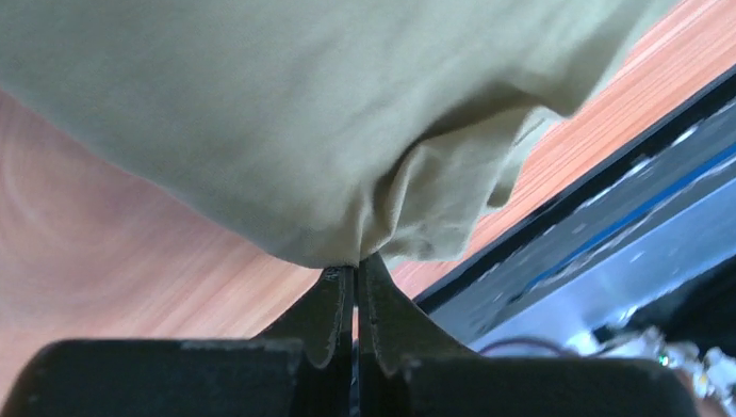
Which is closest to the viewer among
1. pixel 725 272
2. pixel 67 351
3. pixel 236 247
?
pixel 67 351

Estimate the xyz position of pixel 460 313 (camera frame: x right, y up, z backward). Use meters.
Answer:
(0.062, -0.070, -0.312)

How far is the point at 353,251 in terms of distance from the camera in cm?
13.0

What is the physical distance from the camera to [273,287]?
0.577 feet

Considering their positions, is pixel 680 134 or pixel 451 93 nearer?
pixel 451 93

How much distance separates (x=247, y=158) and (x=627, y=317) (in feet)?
2.612

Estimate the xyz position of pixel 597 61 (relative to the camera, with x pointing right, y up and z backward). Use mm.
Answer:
(61, 39, -122)

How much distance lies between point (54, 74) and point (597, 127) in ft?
0.550

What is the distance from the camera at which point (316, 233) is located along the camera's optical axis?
12.9 centimetres

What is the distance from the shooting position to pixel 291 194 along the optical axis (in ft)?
0.382

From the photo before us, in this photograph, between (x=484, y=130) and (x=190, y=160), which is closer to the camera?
(x=190, y=160)

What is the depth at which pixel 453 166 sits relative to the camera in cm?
12.7

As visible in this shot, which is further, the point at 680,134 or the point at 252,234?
the point at 680,134

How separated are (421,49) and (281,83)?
32mm

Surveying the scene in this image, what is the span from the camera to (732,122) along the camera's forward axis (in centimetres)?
22.4

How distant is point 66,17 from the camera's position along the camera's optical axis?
68 mm

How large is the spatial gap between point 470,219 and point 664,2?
77mm

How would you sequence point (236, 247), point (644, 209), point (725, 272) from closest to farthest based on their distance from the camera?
point (236, 247) → point (644, 209) → point (725, 272)

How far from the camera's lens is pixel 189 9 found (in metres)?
0.073

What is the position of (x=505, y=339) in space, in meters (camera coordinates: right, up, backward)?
(0.139, -0.133, -0.472)

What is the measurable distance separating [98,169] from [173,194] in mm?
16

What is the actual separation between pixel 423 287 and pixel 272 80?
6.80 inches

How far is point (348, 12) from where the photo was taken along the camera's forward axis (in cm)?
8.5
